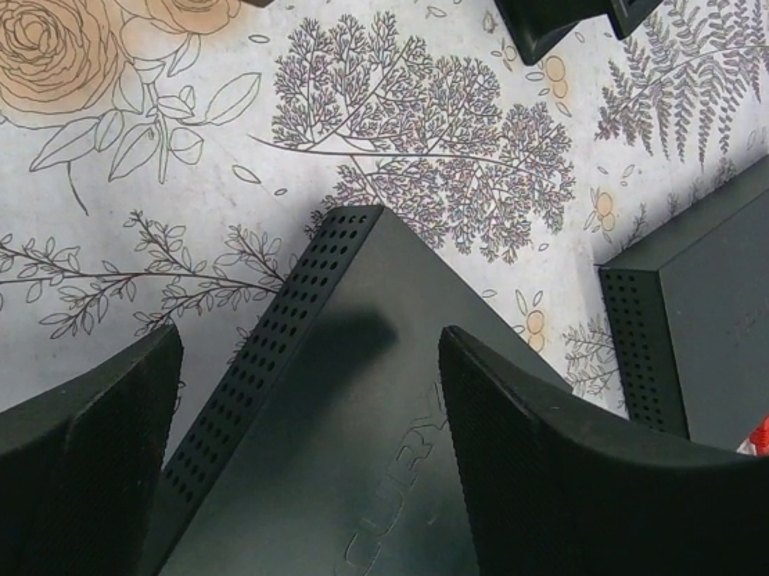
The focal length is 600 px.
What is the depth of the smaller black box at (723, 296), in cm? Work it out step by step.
Physical span ≈ 11.1 cm
Endpoints: (712, 194), (740, 443)
Span in pixels = sqrt((740 - 712)^2 + (443 - 194)^2) = 251 px
Distance from the camera = focal length * physical span / span in pixels = 600 * 11.1 / 251 = 26.5 cm
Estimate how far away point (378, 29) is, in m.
0.181
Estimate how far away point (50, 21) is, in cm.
13.5
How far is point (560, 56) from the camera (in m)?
0.225
